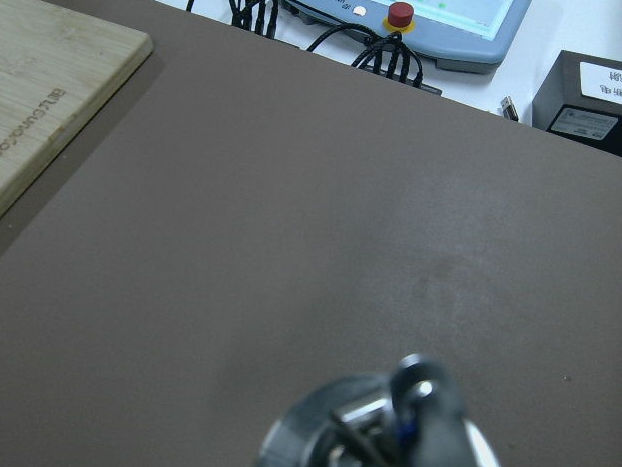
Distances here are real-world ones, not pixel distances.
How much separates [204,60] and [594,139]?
0.375m

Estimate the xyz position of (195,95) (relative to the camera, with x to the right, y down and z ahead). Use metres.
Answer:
(-0.093, -0.111, 0.372)

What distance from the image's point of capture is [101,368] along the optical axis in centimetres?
26.2

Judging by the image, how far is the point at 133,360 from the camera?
0.264 m

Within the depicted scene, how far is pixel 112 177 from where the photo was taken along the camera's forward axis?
0.329 m

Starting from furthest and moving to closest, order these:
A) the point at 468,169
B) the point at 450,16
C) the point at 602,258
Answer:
the point at 450,16 > the point at 468,169 > the point at 602,258

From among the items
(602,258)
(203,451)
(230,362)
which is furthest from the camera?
(602,258)

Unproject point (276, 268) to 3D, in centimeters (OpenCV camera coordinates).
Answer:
(-2.2, 2.2, 29.6)

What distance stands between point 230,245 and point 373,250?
0.094 metres

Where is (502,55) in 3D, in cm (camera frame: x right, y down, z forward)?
(21.2, -19.7, 51.3)

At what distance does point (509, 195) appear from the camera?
1.083ft

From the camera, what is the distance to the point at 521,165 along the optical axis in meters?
0.344

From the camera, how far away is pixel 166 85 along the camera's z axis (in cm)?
37.7

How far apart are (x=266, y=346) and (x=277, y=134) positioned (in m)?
0.164

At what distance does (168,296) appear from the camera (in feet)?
0.935

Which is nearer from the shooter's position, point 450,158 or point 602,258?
point 602,258

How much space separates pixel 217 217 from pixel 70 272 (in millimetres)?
97

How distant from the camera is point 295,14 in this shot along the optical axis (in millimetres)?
577

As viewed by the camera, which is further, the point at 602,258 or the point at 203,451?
the point at 602,258

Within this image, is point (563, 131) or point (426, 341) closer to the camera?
point (426, 341)

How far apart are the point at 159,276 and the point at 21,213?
0.110 m

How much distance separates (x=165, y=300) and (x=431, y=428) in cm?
16.9

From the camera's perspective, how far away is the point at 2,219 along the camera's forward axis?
309 mm
